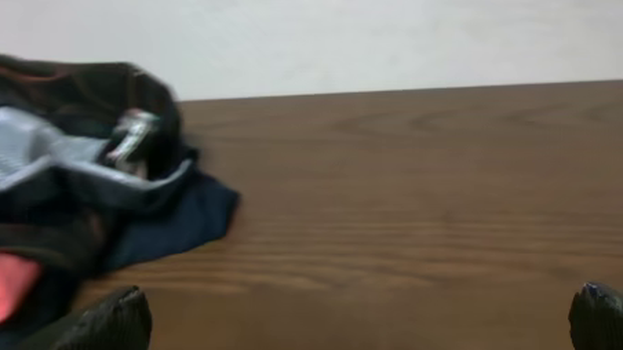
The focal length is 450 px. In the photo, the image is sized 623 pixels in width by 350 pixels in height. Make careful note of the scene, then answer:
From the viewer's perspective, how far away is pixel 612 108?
504 mm

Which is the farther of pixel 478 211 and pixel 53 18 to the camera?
pixel 53 18

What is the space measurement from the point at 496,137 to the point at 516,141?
2.2 cm

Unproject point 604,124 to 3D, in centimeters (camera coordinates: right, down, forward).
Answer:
(33.7, -5.7, 47.6)

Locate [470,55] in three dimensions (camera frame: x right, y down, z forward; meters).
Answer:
(0.215, -0.160, 0.575)

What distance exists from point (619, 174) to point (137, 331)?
1.465 ft

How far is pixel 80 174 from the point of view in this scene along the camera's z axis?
33.1 centimetres

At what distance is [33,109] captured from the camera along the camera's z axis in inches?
13.31

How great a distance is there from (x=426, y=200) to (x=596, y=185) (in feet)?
0.53

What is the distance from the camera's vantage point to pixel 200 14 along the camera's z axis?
583 mm

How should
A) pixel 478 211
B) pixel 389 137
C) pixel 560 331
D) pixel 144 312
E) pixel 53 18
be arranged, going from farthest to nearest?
pixel 53 18, pixel 389 137, pixel 478 211, pixel 560 331, pixel 144 312

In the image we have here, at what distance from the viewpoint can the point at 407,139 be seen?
0.49 metres

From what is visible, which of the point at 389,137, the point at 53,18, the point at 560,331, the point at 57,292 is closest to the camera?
the point at 560,331

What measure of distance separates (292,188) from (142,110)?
149 mm

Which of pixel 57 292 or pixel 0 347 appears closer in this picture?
pixel 0 347

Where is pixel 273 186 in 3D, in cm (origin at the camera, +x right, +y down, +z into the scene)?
(-3.5, 1.1, 44.5)

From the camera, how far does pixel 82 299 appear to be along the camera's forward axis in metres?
0.35

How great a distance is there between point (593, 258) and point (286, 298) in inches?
9.03

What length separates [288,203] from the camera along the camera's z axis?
0.42 metres

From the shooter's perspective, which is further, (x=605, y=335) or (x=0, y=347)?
(x=0, y=347)

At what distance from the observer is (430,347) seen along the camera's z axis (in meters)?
0.28

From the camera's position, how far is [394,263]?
33.9 centimetres

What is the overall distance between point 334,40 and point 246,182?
0.24 m
